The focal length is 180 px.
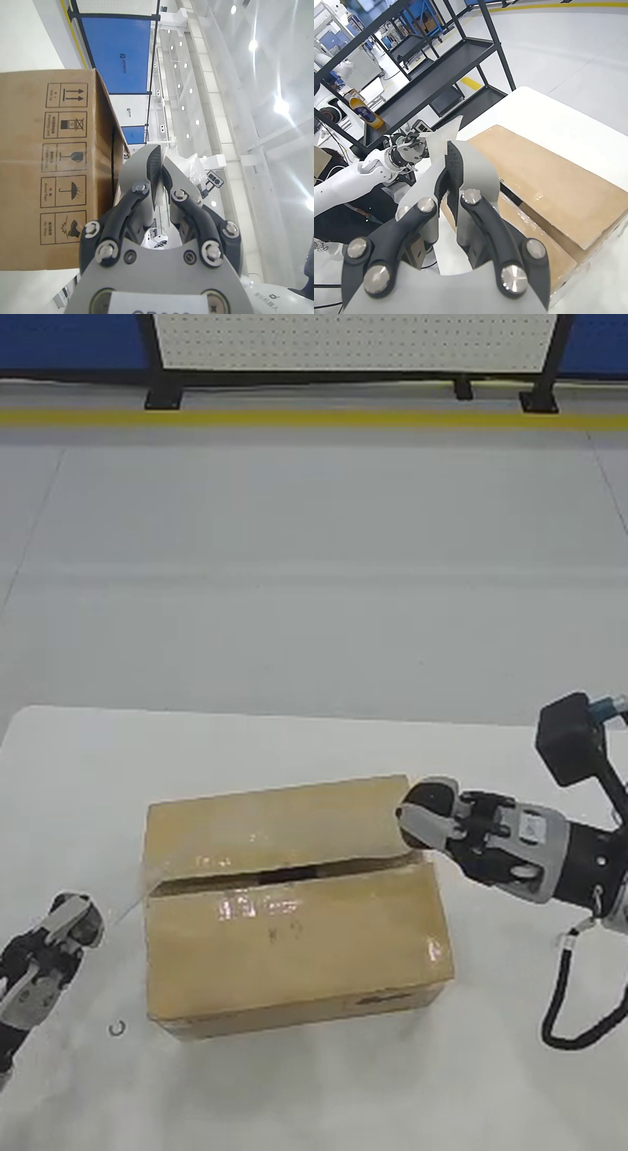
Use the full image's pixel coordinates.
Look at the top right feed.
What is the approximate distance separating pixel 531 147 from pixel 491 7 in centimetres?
409.1

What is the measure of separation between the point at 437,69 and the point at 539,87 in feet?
2.99

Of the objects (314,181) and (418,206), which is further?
(314,181)

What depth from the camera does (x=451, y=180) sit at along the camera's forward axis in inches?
4.30

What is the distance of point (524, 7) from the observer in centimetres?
265.8

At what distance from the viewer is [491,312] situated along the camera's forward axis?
0.05 m

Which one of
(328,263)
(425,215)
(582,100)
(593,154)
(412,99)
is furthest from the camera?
(328,263)

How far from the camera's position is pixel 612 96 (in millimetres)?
1178

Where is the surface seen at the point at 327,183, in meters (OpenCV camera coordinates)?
(-0.412, 0.082, 0.492)

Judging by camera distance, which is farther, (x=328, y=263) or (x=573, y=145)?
(x=328, y=263)

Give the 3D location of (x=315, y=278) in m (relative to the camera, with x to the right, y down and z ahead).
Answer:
(-1.454, 1.156, 1.593)

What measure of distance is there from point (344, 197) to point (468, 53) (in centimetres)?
82.0

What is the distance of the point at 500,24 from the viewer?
2.66 m

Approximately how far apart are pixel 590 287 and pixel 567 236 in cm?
19.3

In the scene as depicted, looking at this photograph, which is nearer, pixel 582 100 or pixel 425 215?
pixel 425 215

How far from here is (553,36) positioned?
6.092ft

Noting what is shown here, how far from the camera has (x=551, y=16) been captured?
2146 mm

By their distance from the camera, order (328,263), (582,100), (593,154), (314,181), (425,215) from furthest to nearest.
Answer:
1. (328,263)
2. (582,100)
3. (314,181)
4. (593,154)
5. (425,215)

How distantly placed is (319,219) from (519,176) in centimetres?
75.0

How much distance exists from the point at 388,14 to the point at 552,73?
1.38m

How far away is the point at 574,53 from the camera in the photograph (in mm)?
1565

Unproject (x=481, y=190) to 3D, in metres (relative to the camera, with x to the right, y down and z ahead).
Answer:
(0.004, 0.018, 0.095)

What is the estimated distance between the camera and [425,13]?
3.49m
